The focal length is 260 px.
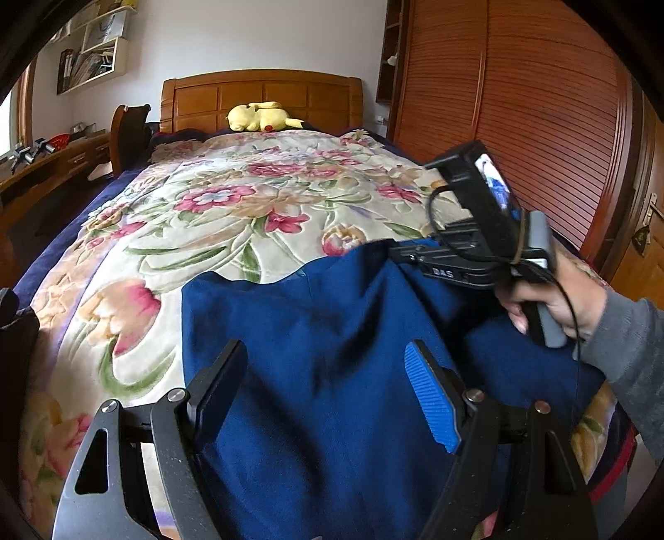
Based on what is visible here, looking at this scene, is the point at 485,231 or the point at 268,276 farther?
the point at 268,276

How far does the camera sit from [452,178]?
0.15 m

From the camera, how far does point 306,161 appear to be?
92.6 centimetres

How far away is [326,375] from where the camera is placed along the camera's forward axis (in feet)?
0.60

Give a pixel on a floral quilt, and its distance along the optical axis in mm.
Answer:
(233, 216), 475 mm

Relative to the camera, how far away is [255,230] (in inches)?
17.33

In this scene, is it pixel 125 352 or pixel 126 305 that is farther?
pixel 126 305

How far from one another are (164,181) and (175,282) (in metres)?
0.58

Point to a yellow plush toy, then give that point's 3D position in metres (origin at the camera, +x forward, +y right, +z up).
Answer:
(261,116), at (1.212, -0.364, 0.924)

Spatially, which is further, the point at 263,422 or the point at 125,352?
the point at 125,352

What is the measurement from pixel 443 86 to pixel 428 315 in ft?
4.29

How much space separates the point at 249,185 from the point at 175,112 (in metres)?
1.18

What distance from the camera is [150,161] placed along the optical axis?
87.0 cm

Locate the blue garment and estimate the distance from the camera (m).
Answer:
[315, 332], 0.208 m

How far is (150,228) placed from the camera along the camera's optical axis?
0.42 m

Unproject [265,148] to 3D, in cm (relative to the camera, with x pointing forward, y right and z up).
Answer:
(110.4, -28.9, 63.3)

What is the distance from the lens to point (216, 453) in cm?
12.7

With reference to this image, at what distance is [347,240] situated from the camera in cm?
43.5

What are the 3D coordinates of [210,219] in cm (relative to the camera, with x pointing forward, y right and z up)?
(46.2, -22.8, 11.9)

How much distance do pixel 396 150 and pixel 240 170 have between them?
0.91 metres
